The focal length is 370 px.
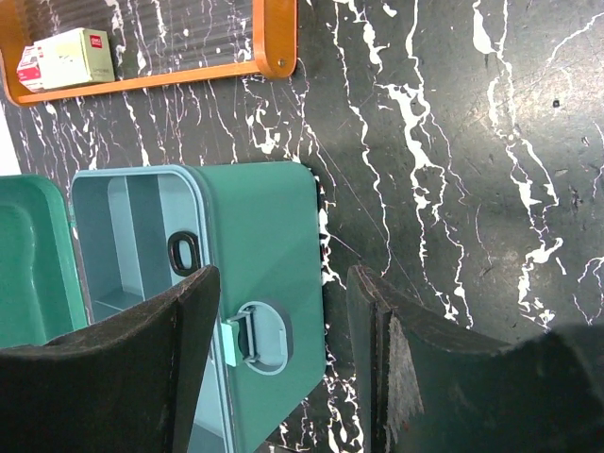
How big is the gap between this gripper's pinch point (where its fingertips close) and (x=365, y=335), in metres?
0.050

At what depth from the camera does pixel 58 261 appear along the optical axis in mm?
292

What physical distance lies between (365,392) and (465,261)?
17.3 cm

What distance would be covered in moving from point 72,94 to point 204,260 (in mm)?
372

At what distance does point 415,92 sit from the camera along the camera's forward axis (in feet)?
0.822

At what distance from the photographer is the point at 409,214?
0.271 meters

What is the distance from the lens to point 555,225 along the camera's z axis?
22.0 cm

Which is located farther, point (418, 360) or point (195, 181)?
point (195, 181)

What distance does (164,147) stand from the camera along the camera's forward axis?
0.414 meters

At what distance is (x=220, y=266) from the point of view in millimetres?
221

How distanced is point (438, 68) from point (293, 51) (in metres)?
0.114

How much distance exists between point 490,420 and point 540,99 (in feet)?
0.729

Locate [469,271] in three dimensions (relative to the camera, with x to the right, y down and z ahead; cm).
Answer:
(11.5, 2.8, 25.4)

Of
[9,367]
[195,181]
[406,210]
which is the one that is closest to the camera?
[9,367]

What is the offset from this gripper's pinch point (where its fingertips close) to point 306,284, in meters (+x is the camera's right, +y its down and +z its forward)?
(0.011, 0.028, 0.154)

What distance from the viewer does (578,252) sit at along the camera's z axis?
216 mm

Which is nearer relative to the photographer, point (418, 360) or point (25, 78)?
point (418, 360)

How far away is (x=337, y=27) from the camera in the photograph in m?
0.273

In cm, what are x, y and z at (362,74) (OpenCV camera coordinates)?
(4.4, -11.3, 26.9)

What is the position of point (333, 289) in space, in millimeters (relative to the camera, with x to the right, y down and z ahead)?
(27, 51, 322)

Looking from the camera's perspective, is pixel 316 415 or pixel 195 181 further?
pixel 316 415

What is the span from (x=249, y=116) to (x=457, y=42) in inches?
7.09

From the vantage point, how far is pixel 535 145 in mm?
218

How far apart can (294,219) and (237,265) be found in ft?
0.230

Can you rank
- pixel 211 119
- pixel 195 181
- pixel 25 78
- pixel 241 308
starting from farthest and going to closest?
pixel 25 78, pixel 211 119, pixel 241 308, pixel 195 181

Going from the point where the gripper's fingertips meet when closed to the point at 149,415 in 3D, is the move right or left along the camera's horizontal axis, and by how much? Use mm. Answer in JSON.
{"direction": "left", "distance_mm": 23}

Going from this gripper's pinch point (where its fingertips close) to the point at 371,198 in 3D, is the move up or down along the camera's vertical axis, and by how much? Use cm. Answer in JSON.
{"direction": "up", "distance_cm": 4.1}
